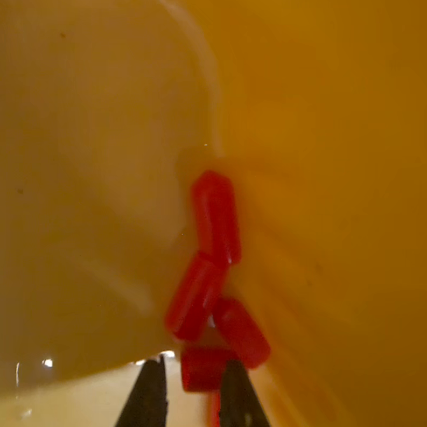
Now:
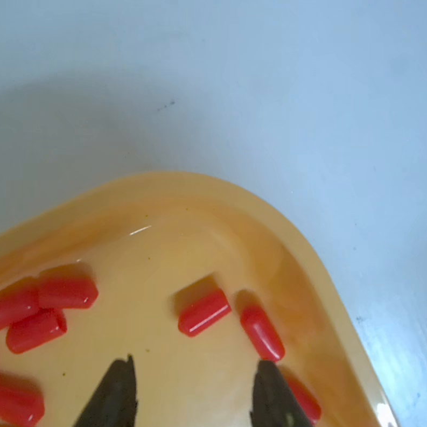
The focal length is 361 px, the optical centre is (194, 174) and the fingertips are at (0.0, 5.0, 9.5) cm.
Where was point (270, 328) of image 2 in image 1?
[229, 213]
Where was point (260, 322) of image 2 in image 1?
[217, 198]
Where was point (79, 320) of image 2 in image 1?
out of view
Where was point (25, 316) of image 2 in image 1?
out of view
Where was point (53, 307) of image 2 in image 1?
out of view
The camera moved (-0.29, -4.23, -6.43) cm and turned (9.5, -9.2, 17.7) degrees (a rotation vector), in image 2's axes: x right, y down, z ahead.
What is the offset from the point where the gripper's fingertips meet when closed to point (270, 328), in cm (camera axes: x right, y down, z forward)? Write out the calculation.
Same point in image 1: (229, 213)
Lens distortion: small, but non-square pixels can throw off triangulation
Depth by eye ≈ 15.8 cm
Right of the camera ≈ 3.3 cm
Down from the camera ≈ 6.3 cm
Offset = (right, down, depth) − fingertips = (3.3, 6.3, 15.8) − (0.0, 5.0, 9.5) = (3.3, 1.3, 6.3) cm
If I closed now, would that point be between the fingertips? no
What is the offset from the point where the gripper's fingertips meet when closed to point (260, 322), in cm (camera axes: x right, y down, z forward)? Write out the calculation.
Same point in image 1: (217, 198)
Lens distortion: small, but non-square pixels can throw off triangulation
Depth by eye ≈ 15.7 cm
Right of the camera ≈ 2.9 cm
Down from the camera ≈ 6.0 cm
Offset = (right, down, depth) − fingertips = (2.9, 6.0, 15.7) − (0.0, 5.0, 9.5) = (2.9, 1.0, 6.2) cm
If I closed now, would that point be between the fingertips? no
